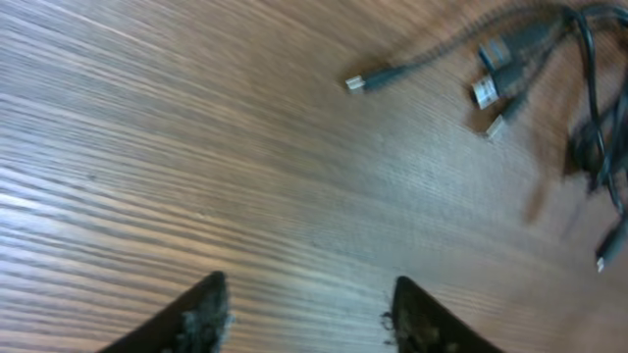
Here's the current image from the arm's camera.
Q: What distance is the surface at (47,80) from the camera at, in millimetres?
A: About 117mm from the camera.
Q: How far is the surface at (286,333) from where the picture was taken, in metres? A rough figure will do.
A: Roughly 0.20m.
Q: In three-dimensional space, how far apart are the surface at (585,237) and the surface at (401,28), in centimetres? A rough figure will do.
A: Approximately 25cm.
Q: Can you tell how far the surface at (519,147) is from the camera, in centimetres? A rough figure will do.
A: Its depth is about 20cm.
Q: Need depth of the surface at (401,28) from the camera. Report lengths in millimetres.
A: About 149mm.
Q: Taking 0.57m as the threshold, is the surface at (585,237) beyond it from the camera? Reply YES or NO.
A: NO
